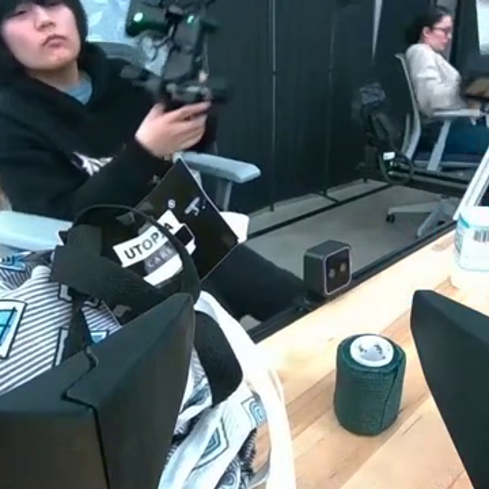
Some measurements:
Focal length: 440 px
i need the depth for the black hoodie
Report lengths in centimeters.
70.1 cm
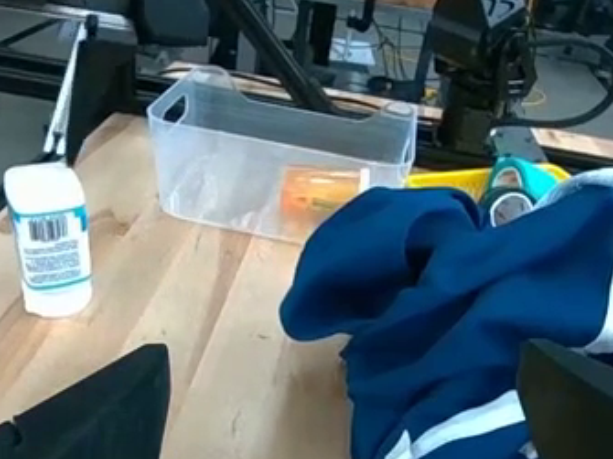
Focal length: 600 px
i need the depth for the small white labelled bottle
Report lengths in centimeters.
32.2 cm
